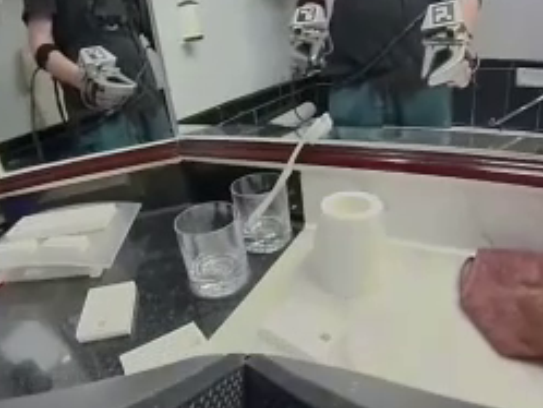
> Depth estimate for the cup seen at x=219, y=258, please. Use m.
0.364 m
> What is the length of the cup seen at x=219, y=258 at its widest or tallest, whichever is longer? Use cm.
11.5 cm
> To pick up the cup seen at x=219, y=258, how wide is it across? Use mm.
69 mm
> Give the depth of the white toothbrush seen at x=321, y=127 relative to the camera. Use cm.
42.2 cm
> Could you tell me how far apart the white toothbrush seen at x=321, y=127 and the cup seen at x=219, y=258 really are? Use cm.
21.2 cm
